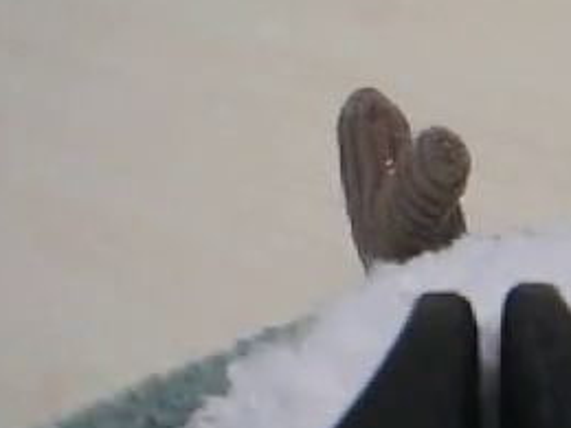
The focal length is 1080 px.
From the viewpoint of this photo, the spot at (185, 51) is 0.48 m away.
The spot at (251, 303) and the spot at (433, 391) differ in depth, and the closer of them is the spot at (433, 391).
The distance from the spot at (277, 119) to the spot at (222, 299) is 0.08 m.
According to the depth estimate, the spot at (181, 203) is 0.43 m from the camera.
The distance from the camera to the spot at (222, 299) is 0.40 m.
